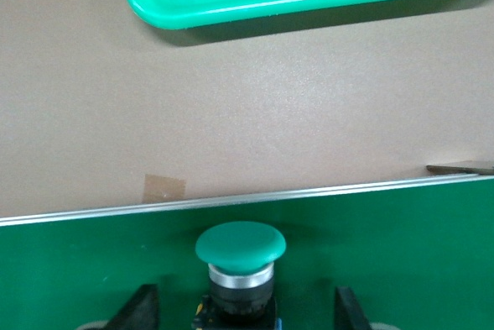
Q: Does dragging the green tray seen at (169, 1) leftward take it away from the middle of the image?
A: yes
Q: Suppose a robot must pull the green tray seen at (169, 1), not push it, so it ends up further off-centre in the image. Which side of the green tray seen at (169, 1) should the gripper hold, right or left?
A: left
